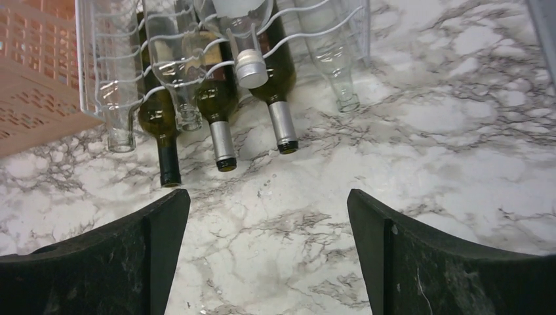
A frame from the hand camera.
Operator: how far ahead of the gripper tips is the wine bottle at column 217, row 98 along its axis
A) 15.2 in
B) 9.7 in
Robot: B
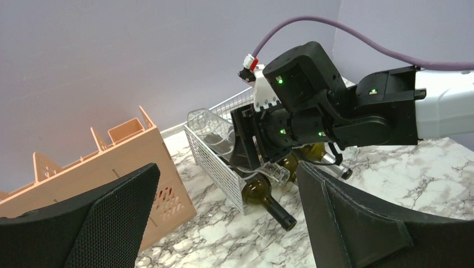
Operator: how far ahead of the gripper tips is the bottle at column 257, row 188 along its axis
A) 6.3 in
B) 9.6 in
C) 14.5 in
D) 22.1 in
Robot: A
